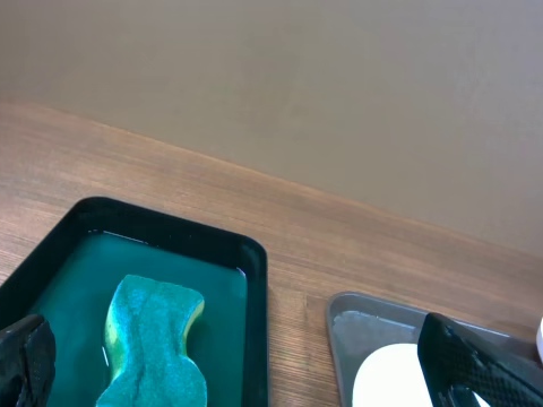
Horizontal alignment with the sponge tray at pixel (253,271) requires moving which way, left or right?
Right

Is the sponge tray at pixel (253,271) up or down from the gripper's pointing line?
Down

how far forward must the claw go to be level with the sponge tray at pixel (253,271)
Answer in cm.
22.5 centimeters

